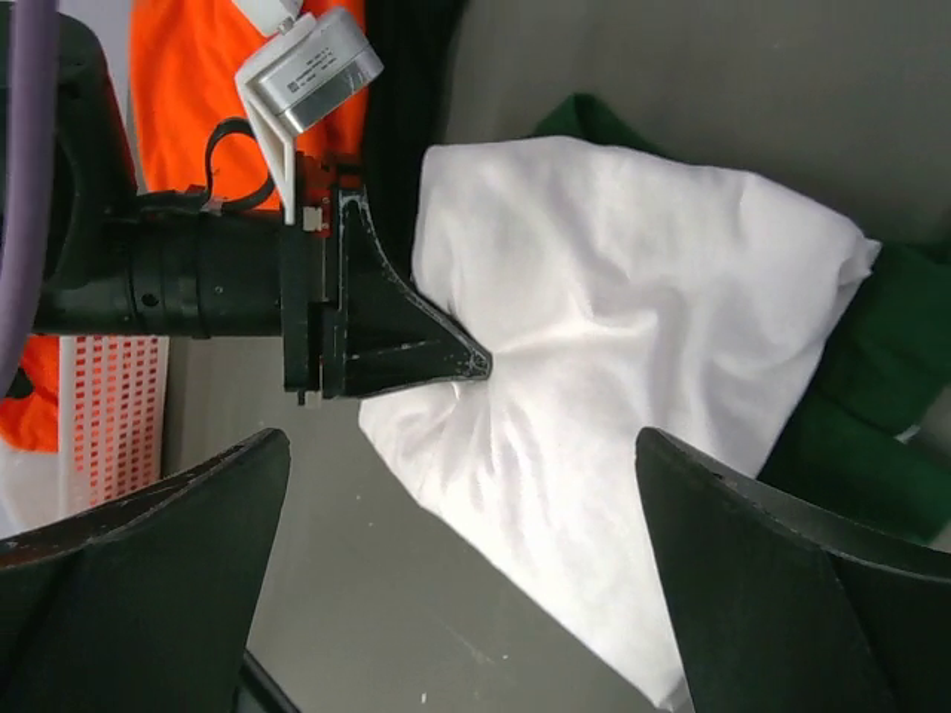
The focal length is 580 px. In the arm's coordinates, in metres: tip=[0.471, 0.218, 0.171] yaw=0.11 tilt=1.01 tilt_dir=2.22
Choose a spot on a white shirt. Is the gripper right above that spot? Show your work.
White shirt: pixel (626, 327)
Going straight down, the gripper lands at: (630, 401)
Error right in the picture ≈ -0.004 m
Error up in the picture ≈ 0.030 m
Picture right, in the arm's axes = (cos(yaw), sin(yaw)) = (cos(0.11), sin(0.11)) = (0.994, 0.110)
Picture up, in the arm's axes = (-sin(yaw), cos(yaw)) = (-0.110, 0.994)
Move = error right × picture right + error up × picture up = -0.004 × (0.994, 0.110) + 0.030 × (-0.110, 0.994) = (-0.007, 0.029) m
Goal = tip + move = (0.471, 0.218) + (-0.007, 0.029) = (0.464, 0.247) m
Length of the move = √((-0.007)² + 0.029²) = 0.030 m
Lined up (within 0.02 m)? 0.030 ≥ 0.02, so no
